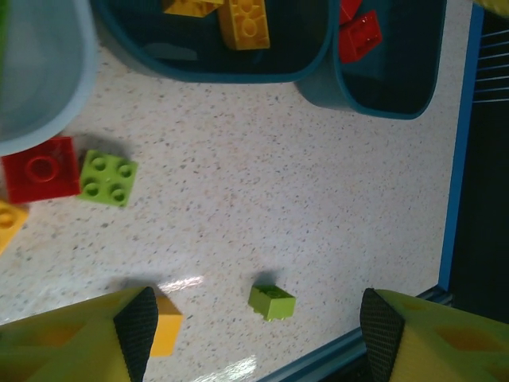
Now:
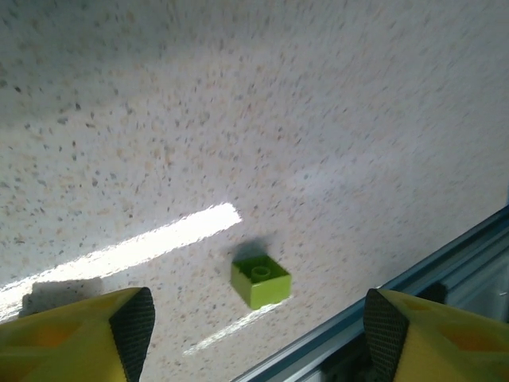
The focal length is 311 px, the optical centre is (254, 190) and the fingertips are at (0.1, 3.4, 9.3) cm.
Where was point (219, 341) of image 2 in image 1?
[231, 352]
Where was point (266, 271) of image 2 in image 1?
[277, 294]
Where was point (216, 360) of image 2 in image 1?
[225, 370]
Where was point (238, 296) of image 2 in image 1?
[251, 314]
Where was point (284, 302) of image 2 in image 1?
[280, 328]
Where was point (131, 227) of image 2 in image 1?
[199, 244]
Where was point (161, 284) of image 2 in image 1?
[205, 292]
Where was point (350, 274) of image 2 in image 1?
[326, 316]
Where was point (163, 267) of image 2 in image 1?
[210, 278]
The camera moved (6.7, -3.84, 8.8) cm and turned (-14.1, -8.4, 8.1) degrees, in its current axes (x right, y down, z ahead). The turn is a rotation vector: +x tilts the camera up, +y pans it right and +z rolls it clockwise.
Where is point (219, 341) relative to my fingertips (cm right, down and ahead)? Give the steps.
In image 1: (231, 352)
Lens distortion: small
Without the rotation = (231, 352) rotated by (14.1, 8.4, -8.1) degrees = (293, 263)
Disparity in y = 263 − 341 = -78 px
Pixels from centre = 263 − 190 = 73 px
Depth = (focal length × move down − pixels from centre × move ahead) ÷ disparity = (311 × (-3.84) − 73 × 8.8) ÷ (-78) = (-1194.24 − 642.4) ÷ (-78) = -1836.64 ÷ (-78) = 23.5 cm
Right of the camera = (x − centre x) × depth ÷ focal length = (219 − 254) × 23.5 ÷ 311 = -2.6 cm
Down from the camera = (y − centre y) × depth ÷ focal length = (341 − 190) × 23.5 ÷ 311 = 11.4 cm
From the fingertips = (right, down, depth) − fingertips = (-2.6, 11.4, 23.5) − (0.1, 3.4, 9.3) = (-2.7, 8.0, 14.2) cm
If I closed now, would that point be between the fingertips? no
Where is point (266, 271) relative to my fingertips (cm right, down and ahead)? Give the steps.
In image 1: (277, 294)
Lens distortion: small
Without the rotation = (277, 294) rotated by (14.1, 8.4, -8.1) degrees = (330, 208)
Disparity in x = 330 − 266 = 64 px
Pixels from centre = 330 − 254 = 76 px
Depth = (focal length × move right − pixels from centre × move ahead) ÷ disparity = (311 × 6.7 − 76 × 8.8) ÷ 64 = (2083.7 − 668.8) ÷ 64 = 1414.9 ÷ 64 = 22.1 cm
Right of the camera = (x − centre x) × depth ÷ focal length = (266 − 254) × 22.1 ÷ 311 = 0.9 cm
Down from the camera = (y − centre y) × depth ÷ focal length = (271 − 190) × 22.1 ÷ 311 = 5.8 cm
From the fingertips = (right, down, depth) − fingertips = (0.9, 5.8, 22.1) − (0.1, 3.4, 9.3) = (0.8, 2.4, 12.8) cm
If I closed now, would that point be between the fingertips? no
